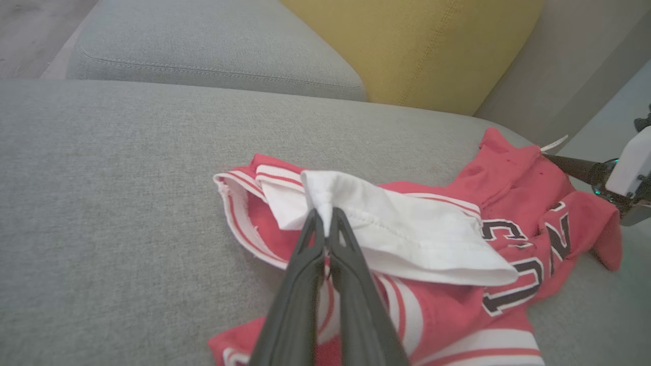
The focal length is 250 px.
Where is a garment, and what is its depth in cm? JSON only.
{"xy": [460, 323], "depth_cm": 11.5}
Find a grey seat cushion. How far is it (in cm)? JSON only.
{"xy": [220, 43], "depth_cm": 43.6}
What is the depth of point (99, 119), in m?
0.189
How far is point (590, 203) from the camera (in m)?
0.213
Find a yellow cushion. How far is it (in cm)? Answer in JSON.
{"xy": [430, 50], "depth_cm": 50.3}
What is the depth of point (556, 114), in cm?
56.1
